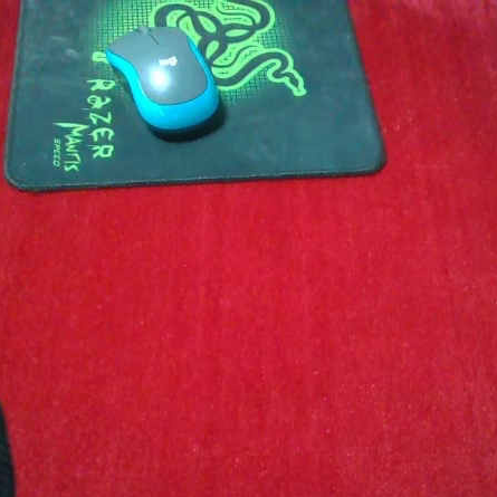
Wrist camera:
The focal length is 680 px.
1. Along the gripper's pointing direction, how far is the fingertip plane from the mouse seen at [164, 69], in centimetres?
About 34.5 centimetres.
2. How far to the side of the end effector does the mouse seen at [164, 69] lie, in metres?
It comes to 0.064 metres left.
